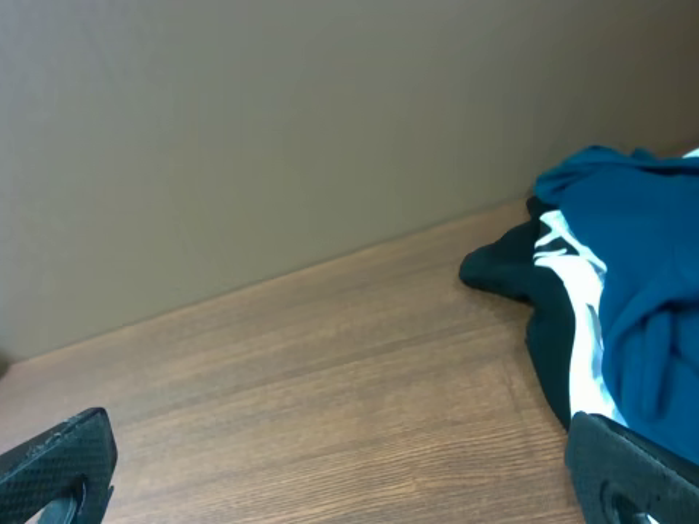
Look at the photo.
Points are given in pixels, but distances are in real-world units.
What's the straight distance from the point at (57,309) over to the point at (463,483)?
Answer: About 61.6 cm.
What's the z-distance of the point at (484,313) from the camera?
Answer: About 42.8 cm.
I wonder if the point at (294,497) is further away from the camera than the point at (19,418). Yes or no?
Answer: No.
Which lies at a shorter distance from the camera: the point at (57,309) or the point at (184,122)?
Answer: The point at (184,122).
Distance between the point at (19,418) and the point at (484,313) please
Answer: About 54.6 cm.
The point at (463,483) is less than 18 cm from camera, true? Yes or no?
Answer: No.
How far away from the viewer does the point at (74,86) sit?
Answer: About 51.8 cm.
